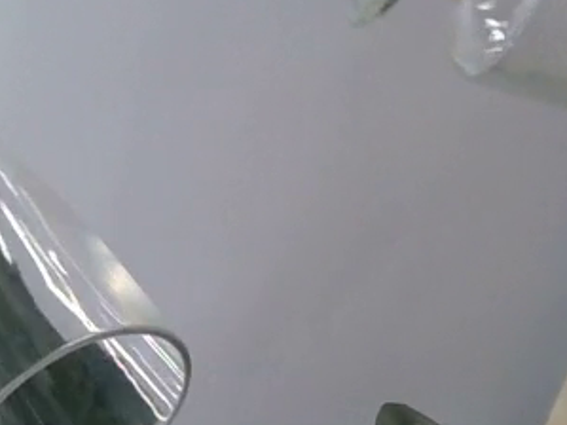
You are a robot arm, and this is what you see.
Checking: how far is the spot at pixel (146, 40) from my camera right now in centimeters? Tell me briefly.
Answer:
The camera is 77.9 centimeters from the spot at pixel (146, 40).
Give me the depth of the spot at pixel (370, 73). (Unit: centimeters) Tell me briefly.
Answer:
Approximately 80.1 centimeters.
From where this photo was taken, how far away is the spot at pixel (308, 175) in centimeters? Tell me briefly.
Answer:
It's about 80.1 centimeters away.
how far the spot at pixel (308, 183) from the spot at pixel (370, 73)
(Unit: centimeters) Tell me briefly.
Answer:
~11.6 centimeters
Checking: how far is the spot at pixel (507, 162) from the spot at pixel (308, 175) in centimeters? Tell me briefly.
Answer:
Estimated: 18.8 centimeters.
